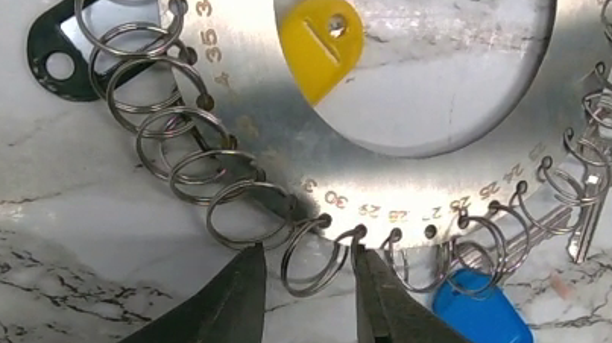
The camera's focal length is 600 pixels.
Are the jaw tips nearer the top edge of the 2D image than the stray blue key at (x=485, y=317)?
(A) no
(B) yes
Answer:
(B)
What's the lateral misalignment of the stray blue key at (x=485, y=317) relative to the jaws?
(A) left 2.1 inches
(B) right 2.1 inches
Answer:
(B)
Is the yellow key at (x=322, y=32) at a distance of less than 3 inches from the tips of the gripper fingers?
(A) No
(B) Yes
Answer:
(B)
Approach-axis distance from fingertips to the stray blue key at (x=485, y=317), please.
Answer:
0.3 inches
